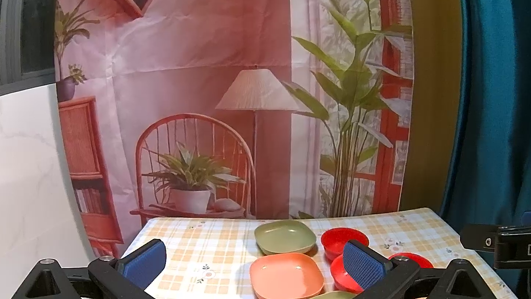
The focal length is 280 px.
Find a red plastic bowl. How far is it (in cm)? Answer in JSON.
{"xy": [333, 239], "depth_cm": 66.3}
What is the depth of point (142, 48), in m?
0.763
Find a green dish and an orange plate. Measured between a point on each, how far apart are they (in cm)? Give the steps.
Green dish: pixel (280, 236), depth ≈ 73.8 cm
Orange plate: pixel (282, 279), depth ≈ 57.8 cm
Offset across the image ≈ 6.5 cm
Depth offset = 73.8 − 57.8 = 16.0 cm
Total distance = √(offset across the image² + depth offset²) = √(6.5² + 16.0²) = 17.3 cm
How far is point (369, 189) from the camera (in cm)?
86.7
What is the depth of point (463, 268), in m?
0.074
